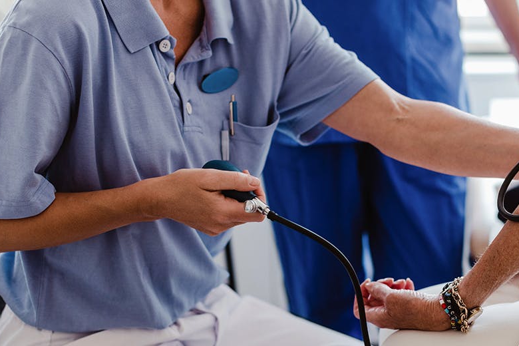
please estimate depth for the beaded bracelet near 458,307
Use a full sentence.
The camera is separated from the beaded bracelet near 458,307 by 47.3 inches.
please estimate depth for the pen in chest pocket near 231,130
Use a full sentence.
The camera is separated from the pen in chest pocket near 231,130 by 54.5 inches.
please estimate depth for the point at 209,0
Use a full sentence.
The camera is separated from the point at 209,0 by 52.1 inches.
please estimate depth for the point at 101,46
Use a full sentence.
The camera is separated from the point at 101,46 by 48.2 inches.
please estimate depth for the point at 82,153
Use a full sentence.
The camera is separated from the point at 82,153 by 48.8 inches.
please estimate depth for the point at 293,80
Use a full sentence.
The camera is separated from the point at 293,80 by 57.6 inches.
